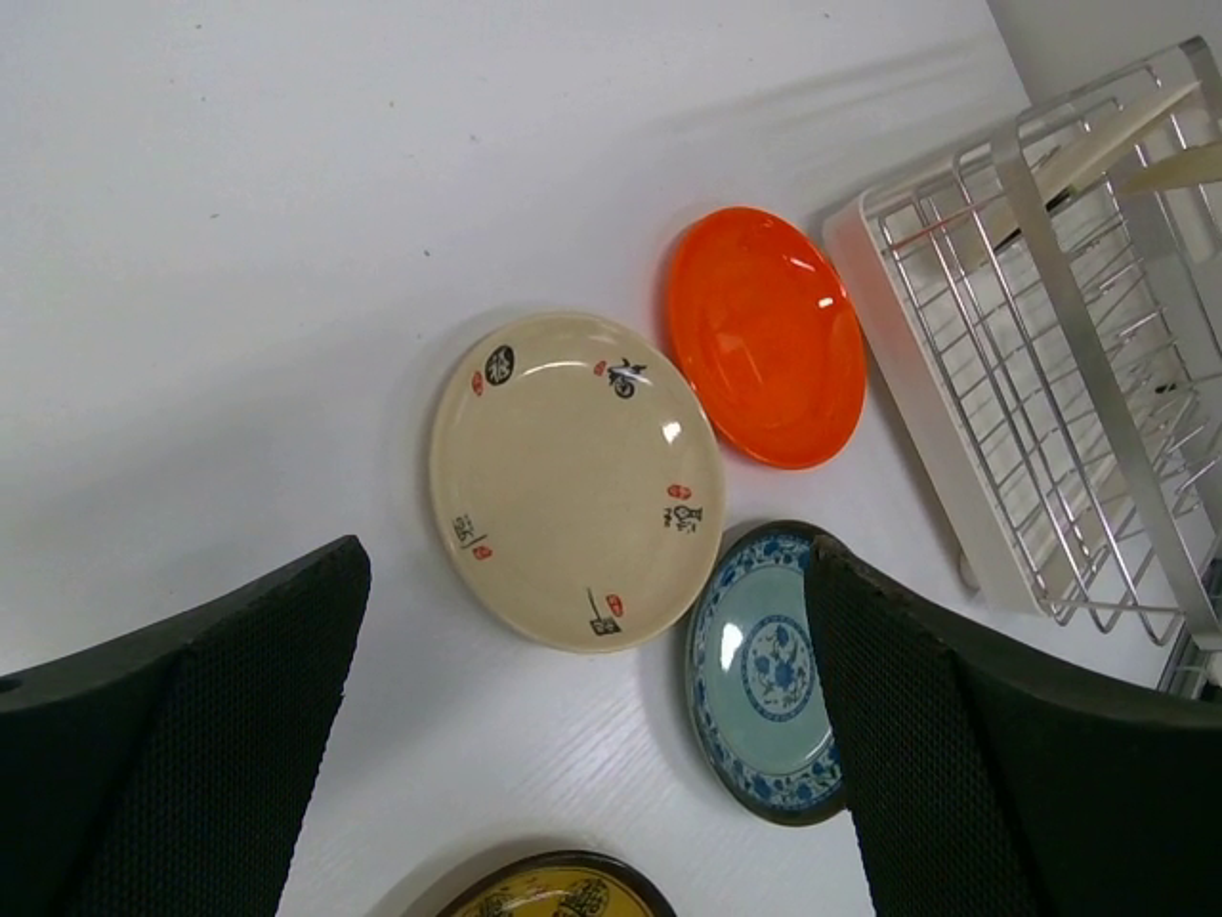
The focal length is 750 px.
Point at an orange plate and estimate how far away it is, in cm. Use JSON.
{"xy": [766, 335], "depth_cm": 42.6}
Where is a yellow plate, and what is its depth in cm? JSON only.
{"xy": [566, 883], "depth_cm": 29.6}
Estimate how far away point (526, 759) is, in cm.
30.5
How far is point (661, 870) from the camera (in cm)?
33.0
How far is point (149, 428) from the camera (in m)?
0.25
